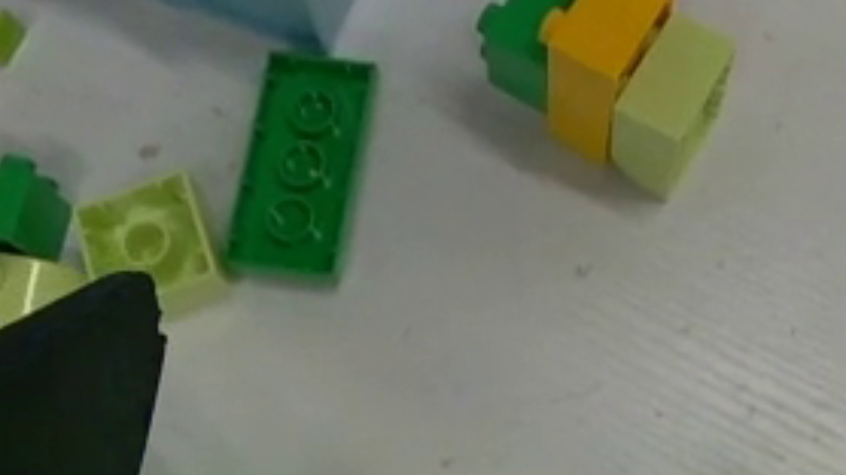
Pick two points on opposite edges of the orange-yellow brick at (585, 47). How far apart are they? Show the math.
Physical size ≈ 2.5 cm
Endpoints: (541, 28), (634, 68)
Size in the image = √((634 − 541)² + (68 − 28)²) = 101 px
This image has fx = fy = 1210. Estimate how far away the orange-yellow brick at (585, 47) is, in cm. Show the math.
Depth = focal length × physical size ÷ size in the image = 1210 × 2.5 ÷ 101 = 30.0 cm
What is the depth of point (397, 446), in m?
0.32
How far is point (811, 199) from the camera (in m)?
0.34
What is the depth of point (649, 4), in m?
0.29
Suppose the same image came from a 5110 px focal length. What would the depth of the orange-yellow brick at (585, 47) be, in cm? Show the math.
Depth = focal length × physical size ÷ size in the image = 5110 × 2.5 ÷ 101 = 126.5 cm
